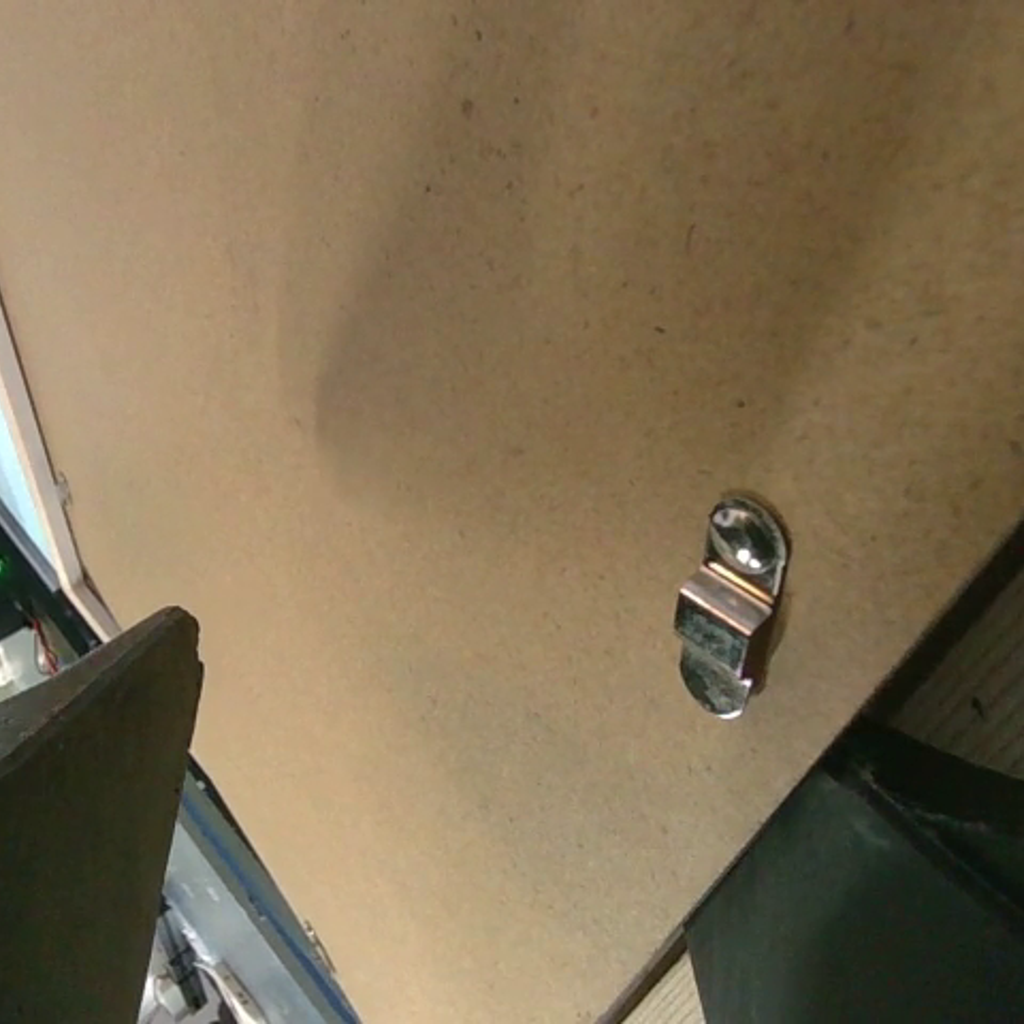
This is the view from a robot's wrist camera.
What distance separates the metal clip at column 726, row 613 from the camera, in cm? 10.7
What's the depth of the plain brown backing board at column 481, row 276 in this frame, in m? 0.124
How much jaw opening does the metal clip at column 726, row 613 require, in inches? 0.4
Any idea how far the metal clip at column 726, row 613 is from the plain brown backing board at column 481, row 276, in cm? 5.4
